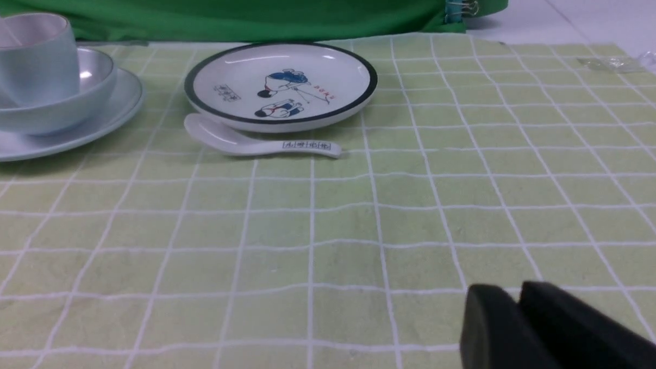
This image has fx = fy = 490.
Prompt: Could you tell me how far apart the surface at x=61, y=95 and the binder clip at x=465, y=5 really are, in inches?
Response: 18.9 inches

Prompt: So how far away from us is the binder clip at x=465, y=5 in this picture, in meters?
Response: 0.631 meters

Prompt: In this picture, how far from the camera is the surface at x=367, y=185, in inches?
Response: 14.9 inches

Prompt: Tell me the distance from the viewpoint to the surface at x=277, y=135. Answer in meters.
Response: 0.432 meters

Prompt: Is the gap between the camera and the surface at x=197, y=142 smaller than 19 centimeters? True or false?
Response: false

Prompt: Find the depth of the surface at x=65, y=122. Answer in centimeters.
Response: 39.8 centimeters

